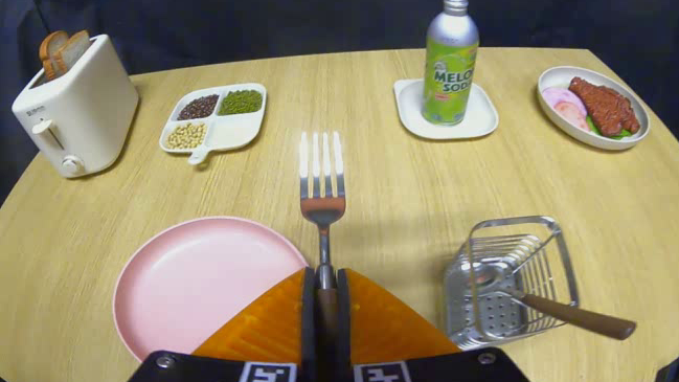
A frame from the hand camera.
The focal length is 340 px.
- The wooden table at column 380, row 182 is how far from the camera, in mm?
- 385 mm
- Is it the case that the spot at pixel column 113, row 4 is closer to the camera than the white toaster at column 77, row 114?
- no
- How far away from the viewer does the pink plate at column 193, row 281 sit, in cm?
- 31.2 cm
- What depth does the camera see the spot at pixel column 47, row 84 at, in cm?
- 31.9 cm
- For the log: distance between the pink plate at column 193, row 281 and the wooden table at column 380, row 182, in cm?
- 23.5 cm
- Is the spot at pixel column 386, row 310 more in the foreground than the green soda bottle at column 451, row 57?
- yes
